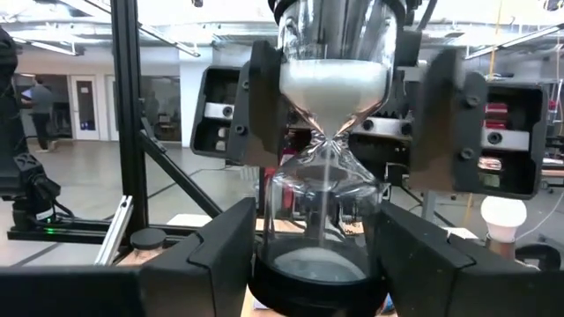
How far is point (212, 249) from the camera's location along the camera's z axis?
0.07 metres

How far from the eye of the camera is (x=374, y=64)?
0.310 ft

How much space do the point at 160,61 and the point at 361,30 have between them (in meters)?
5.02

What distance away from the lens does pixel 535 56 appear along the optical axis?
13.248 feet

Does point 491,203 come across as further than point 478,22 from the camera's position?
No

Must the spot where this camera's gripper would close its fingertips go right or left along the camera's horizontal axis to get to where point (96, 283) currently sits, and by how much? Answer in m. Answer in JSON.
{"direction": "left", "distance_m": 0.034}

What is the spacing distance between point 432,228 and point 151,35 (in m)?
4.94

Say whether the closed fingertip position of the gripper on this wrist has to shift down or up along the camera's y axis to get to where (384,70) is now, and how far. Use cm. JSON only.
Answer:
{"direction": "up", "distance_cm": 4.9}

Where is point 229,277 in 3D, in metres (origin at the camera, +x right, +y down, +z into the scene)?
(-0.013, 0.029, 0.072)

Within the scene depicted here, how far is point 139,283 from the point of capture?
36 millimetres

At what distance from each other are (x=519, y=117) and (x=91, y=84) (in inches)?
221.90

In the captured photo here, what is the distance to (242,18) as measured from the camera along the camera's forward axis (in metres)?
4.23

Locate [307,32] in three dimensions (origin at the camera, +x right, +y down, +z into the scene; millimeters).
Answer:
(9, -44, 98)

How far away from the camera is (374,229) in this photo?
3.52 inches

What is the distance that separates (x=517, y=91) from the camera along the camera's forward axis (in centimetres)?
14.0

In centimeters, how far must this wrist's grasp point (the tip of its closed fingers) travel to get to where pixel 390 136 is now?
6.9

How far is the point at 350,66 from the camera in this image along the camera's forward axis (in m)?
0.09

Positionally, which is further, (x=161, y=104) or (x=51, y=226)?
(x=161, y=104)

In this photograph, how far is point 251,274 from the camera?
0.09 m

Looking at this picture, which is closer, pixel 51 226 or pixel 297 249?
pixel 297 249

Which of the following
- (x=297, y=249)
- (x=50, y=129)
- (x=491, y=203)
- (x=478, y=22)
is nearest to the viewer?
(x=297, y=249)

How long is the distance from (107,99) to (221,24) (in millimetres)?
2254

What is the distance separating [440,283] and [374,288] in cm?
2.4

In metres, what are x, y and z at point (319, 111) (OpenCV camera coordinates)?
(0.013, -0.017, 0.098)

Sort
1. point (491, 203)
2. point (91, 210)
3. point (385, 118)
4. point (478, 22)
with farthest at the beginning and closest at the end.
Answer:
point (478, 22) > point (91, 210) > point (491, 203) > point (385, 118)

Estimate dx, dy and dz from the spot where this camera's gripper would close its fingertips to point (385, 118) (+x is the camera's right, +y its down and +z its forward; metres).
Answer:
(0.044, -0.041, 0.043)

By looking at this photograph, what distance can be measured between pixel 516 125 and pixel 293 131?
0.11 metres
